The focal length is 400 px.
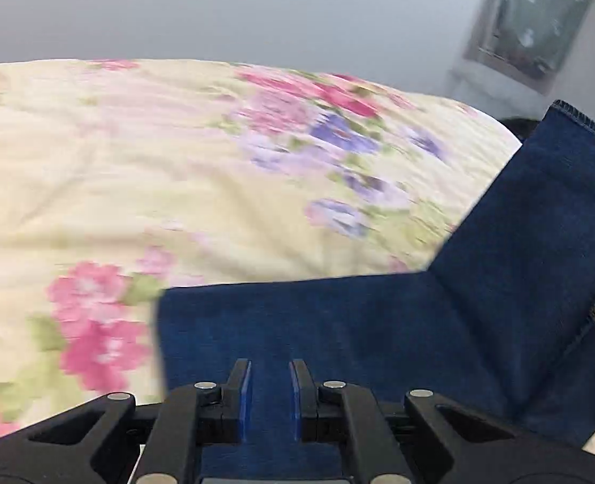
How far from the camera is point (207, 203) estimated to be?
1.369 ft

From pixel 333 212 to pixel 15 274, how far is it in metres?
0.335

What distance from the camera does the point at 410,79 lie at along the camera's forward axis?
1995mm

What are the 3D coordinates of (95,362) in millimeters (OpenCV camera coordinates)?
(-148, 86, 258)

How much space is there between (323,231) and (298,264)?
5.8 cm

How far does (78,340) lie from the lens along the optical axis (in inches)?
10.42

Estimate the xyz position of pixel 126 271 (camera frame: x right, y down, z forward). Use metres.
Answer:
(-0.150, 0.024, 0.329)

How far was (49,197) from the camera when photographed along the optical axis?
1.182 feet

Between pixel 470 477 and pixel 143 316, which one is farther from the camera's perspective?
pixel 143 316

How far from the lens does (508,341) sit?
32.4 centimetres

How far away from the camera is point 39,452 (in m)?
0.057

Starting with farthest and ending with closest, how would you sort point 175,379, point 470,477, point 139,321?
point 139,321 > point 175,379 > point 470,477

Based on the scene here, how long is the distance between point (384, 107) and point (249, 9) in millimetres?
1182

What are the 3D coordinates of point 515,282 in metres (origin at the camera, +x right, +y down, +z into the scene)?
(0.203, 0.034, 0.330)

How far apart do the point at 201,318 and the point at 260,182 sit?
204 mm

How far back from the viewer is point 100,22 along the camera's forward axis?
4.662 ft

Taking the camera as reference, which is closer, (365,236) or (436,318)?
(436,318)

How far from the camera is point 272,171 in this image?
1.601ft

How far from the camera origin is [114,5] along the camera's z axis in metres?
1.390

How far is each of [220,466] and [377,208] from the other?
34.9 cm

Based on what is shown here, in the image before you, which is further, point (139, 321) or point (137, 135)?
point (137, 135)

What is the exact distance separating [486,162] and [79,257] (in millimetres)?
700

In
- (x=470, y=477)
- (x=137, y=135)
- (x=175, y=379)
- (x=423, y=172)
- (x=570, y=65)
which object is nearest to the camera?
(x=470, y=477)
